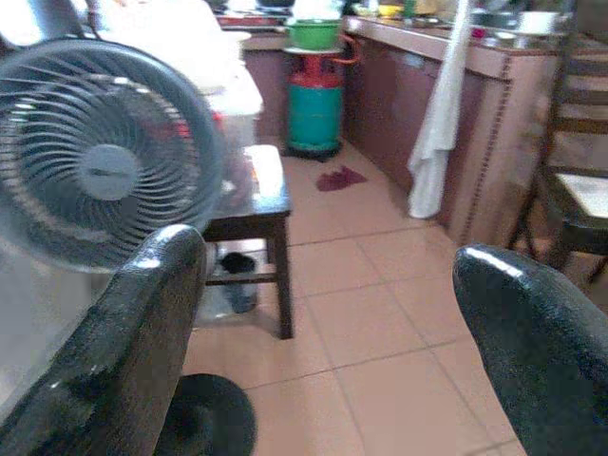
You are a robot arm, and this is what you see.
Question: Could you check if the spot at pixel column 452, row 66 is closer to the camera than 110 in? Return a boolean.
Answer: true

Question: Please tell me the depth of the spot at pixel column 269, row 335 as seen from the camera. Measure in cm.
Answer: Roughly 107.5 cm from the viewpoint.

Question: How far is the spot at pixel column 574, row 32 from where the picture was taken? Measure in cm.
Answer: The camera is 101.7 cm from the spot at pixel column 574, row 32.

